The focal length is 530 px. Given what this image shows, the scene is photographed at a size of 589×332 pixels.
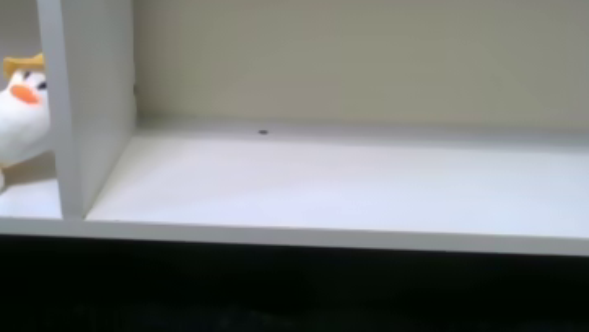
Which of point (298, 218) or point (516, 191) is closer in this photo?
point (298, 218)

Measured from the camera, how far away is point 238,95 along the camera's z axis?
0.481 m

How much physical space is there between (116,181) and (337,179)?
15.3cm

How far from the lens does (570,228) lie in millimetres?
335

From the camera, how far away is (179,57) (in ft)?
1.521

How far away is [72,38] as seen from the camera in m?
0.280

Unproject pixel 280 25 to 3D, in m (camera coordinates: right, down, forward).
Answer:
(-0.013, -0.118, 0.460)

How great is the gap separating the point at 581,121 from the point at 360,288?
264mm

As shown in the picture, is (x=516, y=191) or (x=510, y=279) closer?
(x=516, y=191)

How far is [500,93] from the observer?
49.8cm

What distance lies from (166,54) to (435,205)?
260mm

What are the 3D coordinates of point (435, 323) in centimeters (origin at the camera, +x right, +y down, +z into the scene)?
(10.1, 11.4, 39.0)

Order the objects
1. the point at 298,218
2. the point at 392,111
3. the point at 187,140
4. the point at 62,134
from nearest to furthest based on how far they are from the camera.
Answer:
the point at 62,134, the point at 298,218, the point at 187,140, the point at 392,111

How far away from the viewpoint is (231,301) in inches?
15.34

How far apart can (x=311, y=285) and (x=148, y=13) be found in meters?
0.262

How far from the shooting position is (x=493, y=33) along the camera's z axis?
1.566ft

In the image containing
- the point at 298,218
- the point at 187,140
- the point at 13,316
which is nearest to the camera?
the point at 298,218

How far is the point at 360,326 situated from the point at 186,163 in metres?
0.172

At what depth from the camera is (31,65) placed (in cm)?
32.9

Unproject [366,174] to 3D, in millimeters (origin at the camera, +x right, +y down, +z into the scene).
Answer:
(51, 7, 393)

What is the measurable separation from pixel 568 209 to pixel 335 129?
192 millimetres

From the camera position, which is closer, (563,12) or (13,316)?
(13,316)

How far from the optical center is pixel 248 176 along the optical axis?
375mm
